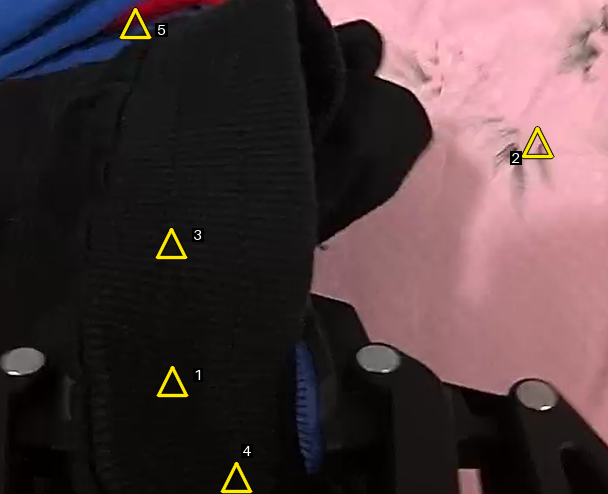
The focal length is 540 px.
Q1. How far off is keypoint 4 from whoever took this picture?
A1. 8.9 centimeters.

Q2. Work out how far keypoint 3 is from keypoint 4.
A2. 4.6 centimeters.

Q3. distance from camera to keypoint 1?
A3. 9.1 centimeters.

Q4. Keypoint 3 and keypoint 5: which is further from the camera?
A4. Keypoint 5.

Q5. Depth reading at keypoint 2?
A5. 24.3 centimeters.

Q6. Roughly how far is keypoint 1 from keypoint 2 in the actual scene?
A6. 21.7 centimeters.

